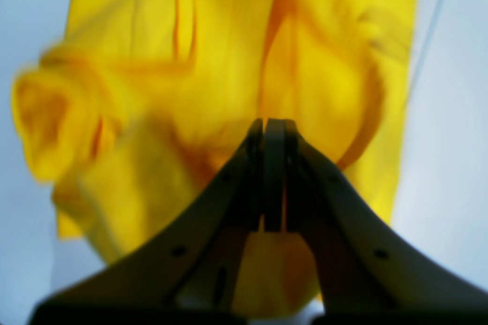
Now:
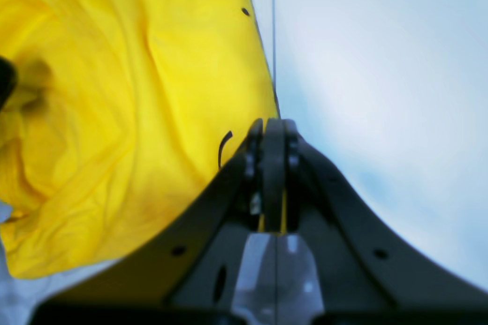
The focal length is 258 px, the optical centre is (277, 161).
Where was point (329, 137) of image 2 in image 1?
[416, 213]
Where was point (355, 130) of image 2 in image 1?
[444, 214]
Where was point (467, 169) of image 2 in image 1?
out of view
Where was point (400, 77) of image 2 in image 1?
out of view
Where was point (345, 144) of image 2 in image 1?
[428, 224]
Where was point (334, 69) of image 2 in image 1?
[449, 149]
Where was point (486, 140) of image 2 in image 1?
out of view
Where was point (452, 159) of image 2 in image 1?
out of view
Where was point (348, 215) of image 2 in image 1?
on the gripper
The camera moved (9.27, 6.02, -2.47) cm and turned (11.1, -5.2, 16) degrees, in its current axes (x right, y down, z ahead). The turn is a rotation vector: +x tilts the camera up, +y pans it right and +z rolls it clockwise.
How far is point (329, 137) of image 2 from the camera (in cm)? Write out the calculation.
Same point in image 1: (416, 213)
Lens distortion: small
Corrected for the turn = (416, 213) rotated by (-11.1, 5.2, -16) degrees = (473, 222)
Disparity in x = 473 − 329 = 144 px
Pixels from centre = 473 − 277 = 196 px
Depth = (focal length × move right − pixels from centre × move ahead) / disparity = (258 × 9.27 − 196 × (-2.47)) / 144 = (2391.66 − (-484.12)) / 144 = 2875.78 / 144 = 20.0 cm
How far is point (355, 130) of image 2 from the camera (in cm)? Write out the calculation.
Same point in image 1: (444, 214)
Lens distortion: small
Corrected for the turn = (444, 214) rotated by (-11.1, 5.2, -16) degrees = (505, 215)
Disparity in x = 505 − 355 = 150 px
Pixels from centre = 505 − 277 = 228 px
Depth = (focal length × move right − pixels from centre × move ahead) / disparity = (258 × 9.27 − 228 × (-2.47)) / 150 = (2391.66 − (-563.16)) / 150 = 2954.82 / 150 = 19.7 cm
